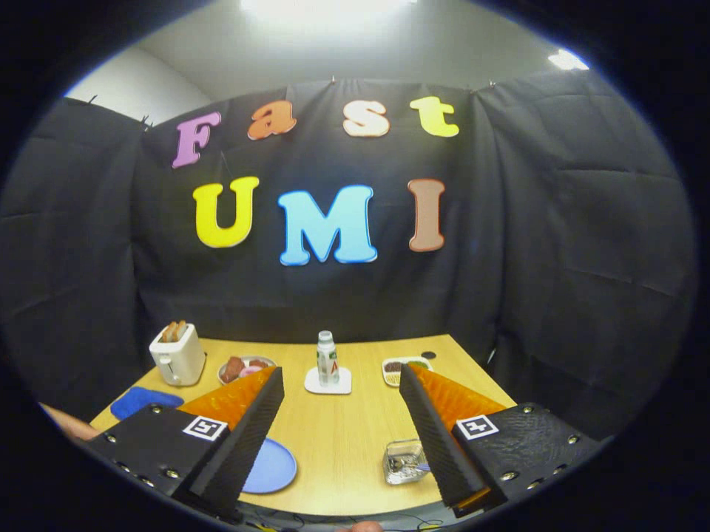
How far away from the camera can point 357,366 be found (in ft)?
2.38

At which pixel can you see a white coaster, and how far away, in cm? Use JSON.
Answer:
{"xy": [328, 383], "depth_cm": 60.5}

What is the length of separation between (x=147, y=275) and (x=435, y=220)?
130.2cm

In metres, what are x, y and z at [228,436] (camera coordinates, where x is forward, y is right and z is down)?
(0.059, -0.047, 0.074)

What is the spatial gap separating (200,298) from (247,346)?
12.38 inches

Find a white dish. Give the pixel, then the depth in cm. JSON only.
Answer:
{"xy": [393, 375], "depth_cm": 63.5}

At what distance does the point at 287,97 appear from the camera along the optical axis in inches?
29.28

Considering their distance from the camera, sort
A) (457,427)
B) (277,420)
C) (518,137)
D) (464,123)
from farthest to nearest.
1. (464,123)
2. (518,137)
3. (277,420)
4. (457,427)

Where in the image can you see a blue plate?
(271, 467)

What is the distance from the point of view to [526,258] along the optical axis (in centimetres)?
69.4

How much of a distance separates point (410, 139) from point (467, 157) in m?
0.23

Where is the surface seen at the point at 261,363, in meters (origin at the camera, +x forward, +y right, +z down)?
(0.695, -0.306, 0.365)

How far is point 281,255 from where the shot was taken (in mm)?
847

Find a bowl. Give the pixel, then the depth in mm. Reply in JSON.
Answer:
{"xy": [245, 367], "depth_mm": 663}

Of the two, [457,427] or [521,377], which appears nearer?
[457,427]

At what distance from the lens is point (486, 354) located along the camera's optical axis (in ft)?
2.83

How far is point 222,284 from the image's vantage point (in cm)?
86.1

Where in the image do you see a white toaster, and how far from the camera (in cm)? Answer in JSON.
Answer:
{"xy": [177, 355], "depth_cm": 51.1}

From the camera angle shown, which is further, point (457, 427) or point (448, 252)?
point (448, 252)

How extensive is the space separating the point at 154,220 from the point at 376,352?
3.801 feet

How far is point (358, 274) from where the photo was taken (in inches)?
34.00

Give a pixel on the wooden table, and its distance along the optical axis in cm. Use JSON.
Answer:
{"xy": [340, 443], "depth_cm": 38.0}

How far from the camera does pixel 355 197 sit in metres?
0.82
